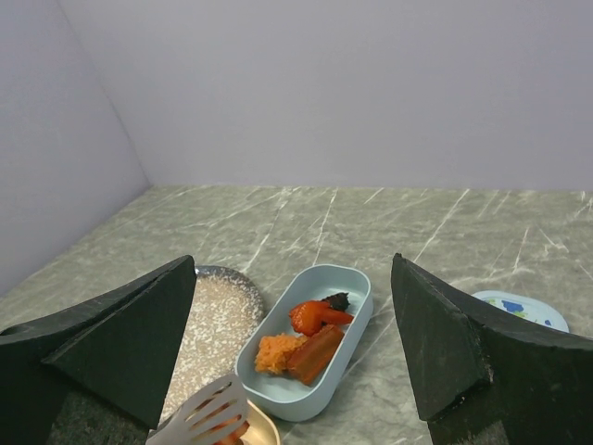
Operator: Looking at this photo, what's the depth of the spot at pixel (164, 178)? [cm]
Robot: 96.6 cm.
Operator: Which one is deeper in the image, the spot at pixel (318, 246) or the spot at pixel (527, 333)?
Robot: The spot at pixel (318, 246).
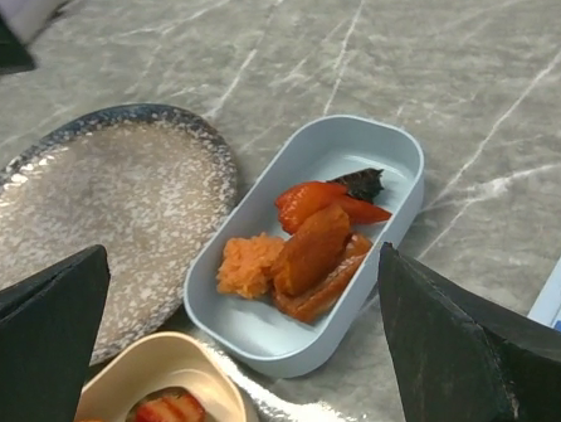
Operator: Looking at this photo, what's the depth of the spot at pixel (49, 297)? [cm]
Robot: 10.7 cm.
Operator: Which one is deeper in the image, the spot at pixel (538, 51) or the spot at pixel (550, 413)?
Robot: The spot at pixel (538, 51).
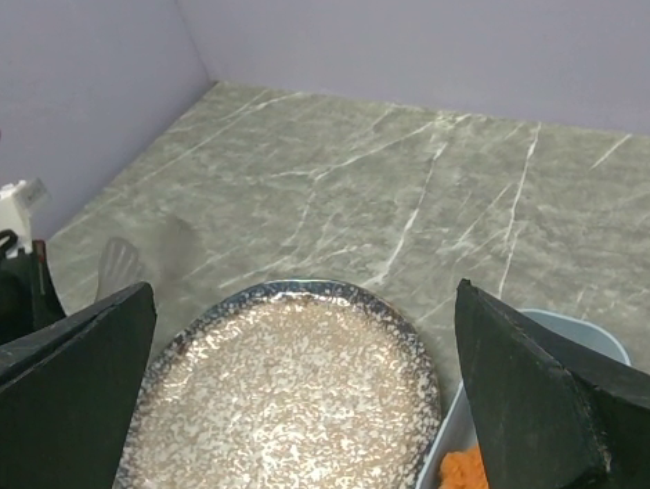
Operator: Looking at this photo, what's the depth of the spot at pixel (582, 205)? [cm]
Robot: 52.0 cm.
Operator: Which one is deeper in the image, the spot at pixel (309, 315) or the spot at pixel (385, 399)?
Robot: The spot at pixel (309, 315).
